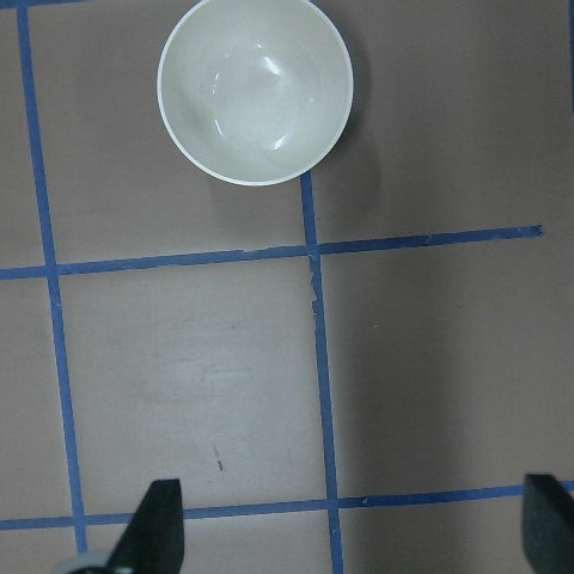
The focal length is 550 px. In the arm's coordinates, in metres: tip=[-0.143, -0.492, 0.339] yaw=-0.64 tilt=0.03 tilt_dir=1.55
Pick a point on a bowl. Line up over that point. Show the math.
Bowl: at (256, 74)
Going straight down, the gripper lands at: (326, 320)
Error right in the picture ~ -0.059 m
Error up in the picture ~ 0.220 m
Picture right, in the arm's axes = (cos(yaw), sin(yaw)) = (cos(-0.64), sin(-0.64)) = (0.802, -0.597)
Picture up, in the arm's axes = (-sin(yaw), cos(yaw)) = (0.597, 0.802)
Move = error right * picture right + error up * picture up = -0.059 * (0.802, -0.597) + 0.220 * (0.597, 0.802) = (0.084, 0.212) m
Goal = tip + move = (-0.143, -0.492) + (0.084, 0.212) = (-0.059, -0.280) m
Length of the move = sqrt(0.084**2 + 0.212**2) = 0.228 m
Lined up before the move (within 0.02 m)? 0.228 >= 0.02, so no
